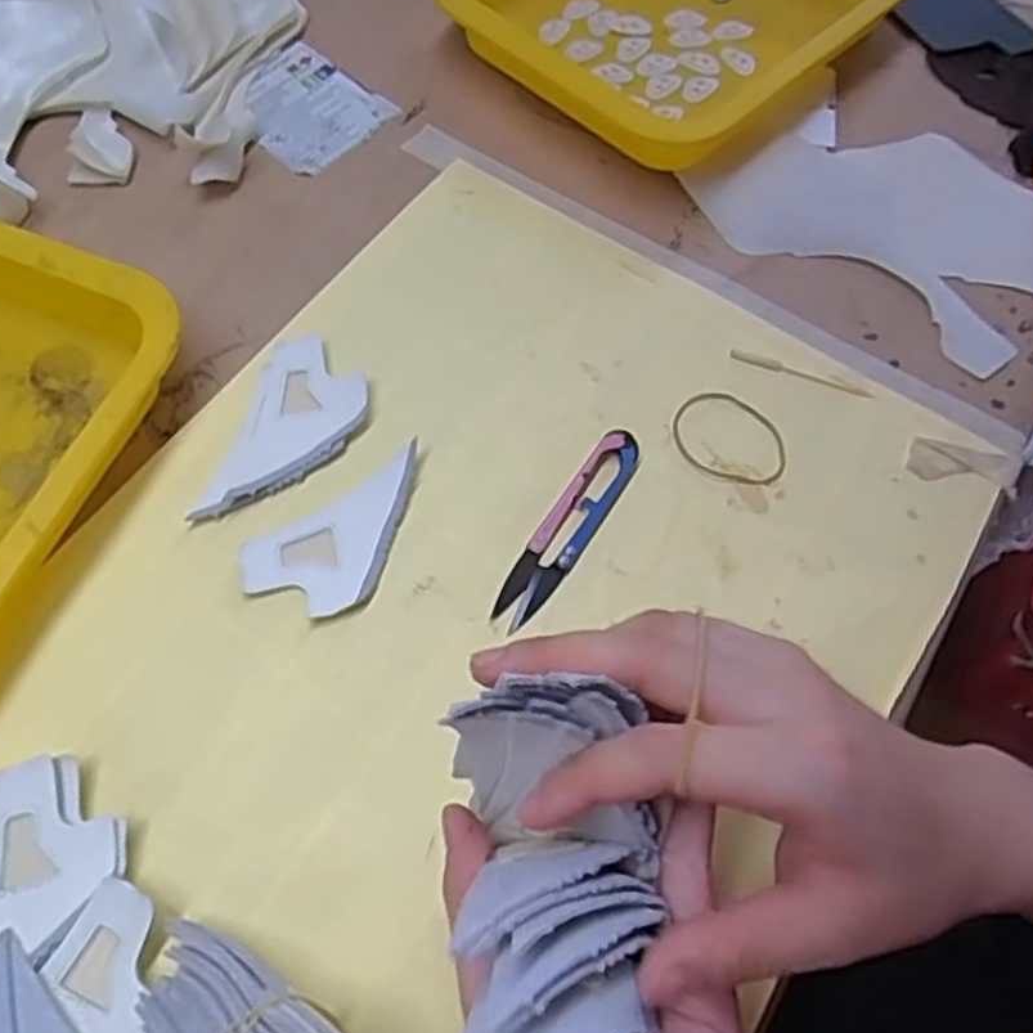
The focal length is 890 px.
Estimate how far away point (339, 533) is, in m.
0.369
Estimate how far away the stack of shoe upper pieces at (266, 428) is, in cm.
40.1
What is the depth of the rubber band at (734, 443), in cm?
41.1
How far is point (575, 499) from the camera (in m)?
0.374
